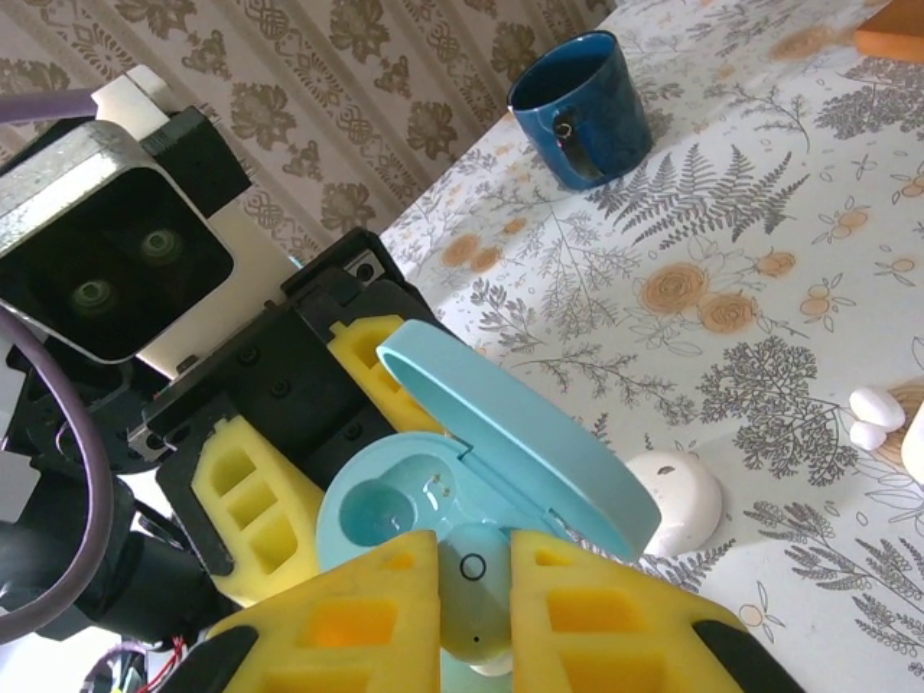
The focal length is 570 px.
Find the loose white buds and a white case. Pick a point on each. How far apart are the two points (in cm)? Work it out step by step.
Loose white buds: pixel (871, 416), depth: about 23.1 cm
White case: pixel (676, 503), depth: about 24.4 cm
Gap across the image: about 8.6 cm
Depth gap = 24.4 - 23.1 = 1.3 cm
Distance = sqrt(gap across the image^2 + depth gap^2) = sqrt(8.6^2 + 1.3^2) = 8.7 cm
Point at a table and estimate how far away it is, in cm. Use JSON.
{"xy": [751, 289], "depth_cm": 31.3}
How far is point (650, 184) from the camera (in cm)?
41.8
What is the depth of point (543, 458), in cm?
8.1
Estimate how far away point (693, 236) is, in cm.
36.2
